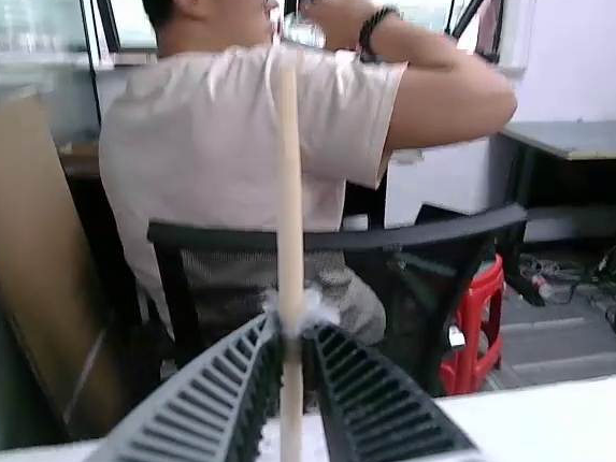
Input: Along the viewing direction, how far away is the spot at pixel (387, 375) (cm)? Round it. Tell me briefly.
Output: Approximately 10 cm.
Input: Estimate the camera's range to the spot at pixel (66, 342). Measure in cm. Round it. Tell me briefly.
Output: Looks like 125 cm.
Input: Estimate the camera's range to the spot at pixel (31, 391). Measure in cm. Round it. Tell me briefly.
Output: Close to 109 cm.
Input: distance from camera to the spot at pixel (86, 313) (cm)? Round it. Tell me briefly.
Output: I'd estimate 140 cm.
Input: Work out how far the spot at pixel (557, 41) is from the camera's viewpoint. Measure in cm. Round it. Tell me briefly.
Output: Roughly 214 cm from the viewpoint.
Input: Could you figure out which of the spot at pixel (80, 237) and the spot at pixel (117, 10) is farther away? Tell me briefly.
Output: It would be the spot at pixel (117, 10).
Input: Taking depth into account, what's the distance between the spot at pixel (31, 391) and the spot at pixel (80, 237) (cm)? Round it. Tell me briefly.
Output: My estimate is 47 cm.
Input: Estimate the true distance between the spot at pixel (86, 313) and the spot at pixel (387, 375). Measure in cm. Round it. Tell me briefly.
Output: Around 146 cm, point to point.
